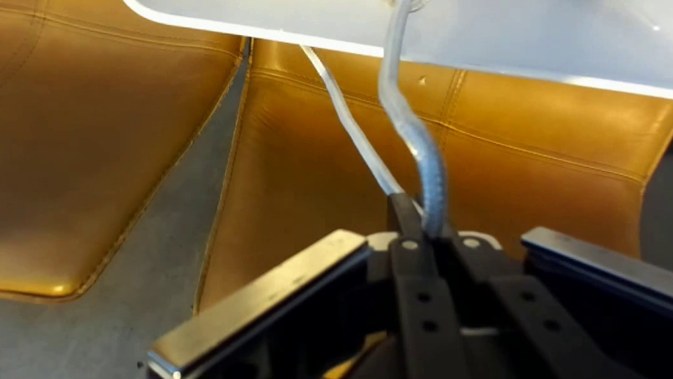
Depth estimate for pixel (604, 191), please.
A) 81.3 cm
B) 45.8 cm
B

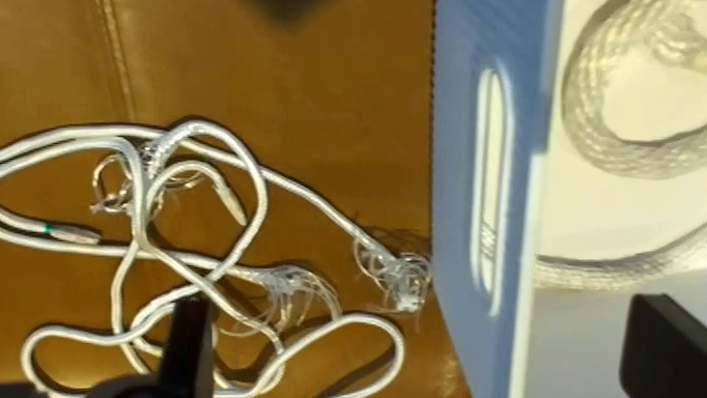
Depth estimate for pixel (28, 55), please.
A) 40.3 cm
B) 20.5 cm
A

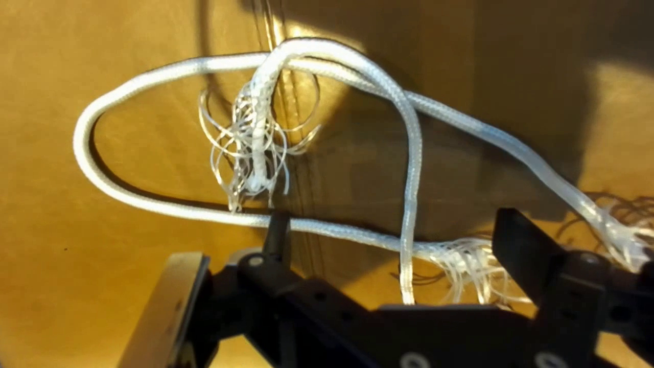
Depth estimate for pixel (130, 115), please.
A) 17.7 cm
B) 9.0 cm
A

